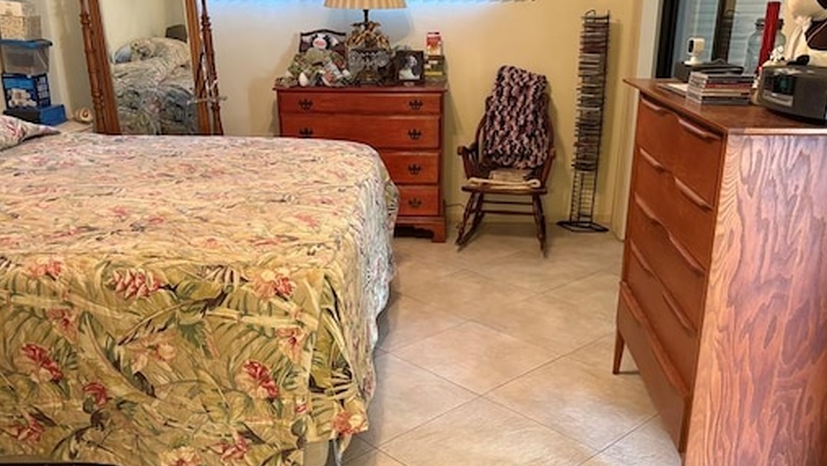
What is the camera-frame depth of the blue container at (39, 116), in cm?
350.3
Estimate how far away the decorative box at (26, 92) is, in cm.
354.5
